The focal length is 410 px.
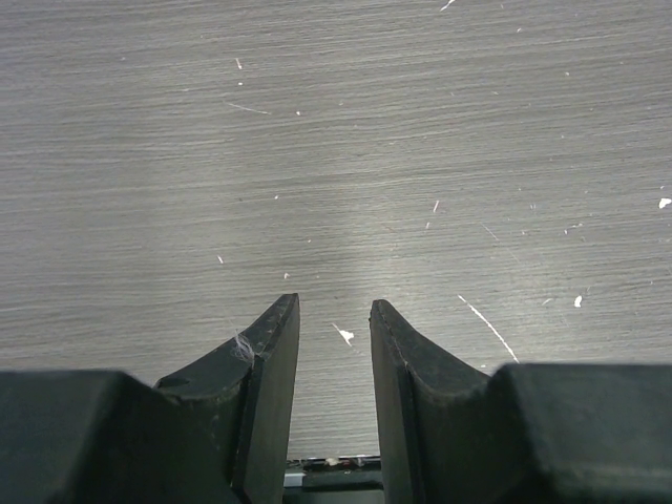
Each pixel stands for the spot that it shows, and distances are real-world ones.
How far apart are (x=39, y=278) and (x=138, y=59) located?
8.11 inches

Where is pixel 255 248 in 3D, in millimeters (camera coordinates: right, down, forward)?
(-67, -5, 342)

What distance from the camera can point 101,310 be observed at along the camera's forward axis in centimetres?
34.5

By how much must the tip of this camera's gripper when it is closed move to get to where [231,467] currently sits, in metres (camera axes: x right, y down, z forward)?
(-0.014, 0.017, -0.085)

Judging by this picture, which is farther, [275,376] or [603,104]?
[603,104]

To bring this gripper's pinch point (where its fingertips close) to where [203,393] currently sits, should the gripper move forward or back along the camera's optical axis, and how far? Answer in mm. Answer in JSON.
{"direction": "back", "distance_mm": 84}

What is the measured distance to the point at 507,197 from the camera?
0.335 meters

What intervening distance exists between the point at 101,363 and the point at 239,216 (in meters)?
0.170

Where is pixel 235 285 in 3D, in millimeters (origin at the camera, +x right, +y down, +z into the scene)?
(-83, 26, 341)

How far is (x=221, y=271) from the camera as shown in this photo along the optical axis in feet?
1.122

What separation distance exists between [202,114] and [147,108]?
4.8 centimetres

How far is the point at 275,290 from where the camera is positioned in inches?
13.39

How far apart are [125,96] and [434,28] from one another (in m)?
0.268

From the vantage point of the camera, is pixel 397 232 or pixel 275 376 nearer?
pixel 275 376

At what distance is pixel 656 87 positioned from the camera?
13.14 inches

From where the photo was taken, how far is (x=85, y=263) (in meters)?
0.346

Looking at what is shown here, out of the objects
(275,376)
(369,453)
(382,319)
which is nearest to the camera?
(275,376)

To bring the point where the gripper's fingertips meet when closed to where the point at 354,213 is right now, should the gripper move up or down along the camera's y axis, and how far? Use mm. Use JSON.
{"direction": "up", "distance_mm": 50}

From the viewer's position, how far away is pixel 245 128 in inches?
13.60

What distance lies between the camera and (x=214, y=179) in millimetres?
345

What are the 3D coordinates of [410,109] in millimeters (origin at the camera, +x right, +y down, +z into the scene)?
(61, -120, 341)

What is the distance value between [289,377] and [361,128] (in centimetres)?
26.3

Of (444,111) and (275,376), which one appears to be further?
(444,111)

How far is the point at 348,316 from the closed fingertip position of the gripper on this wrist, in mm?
191

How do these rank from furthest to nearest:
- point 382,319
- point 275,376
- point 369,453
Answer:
point 369,453, point 382,319, point 275,376

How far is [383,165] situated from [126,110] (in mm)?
224

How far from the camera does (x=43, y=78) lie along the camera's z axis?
35.3 centimetres
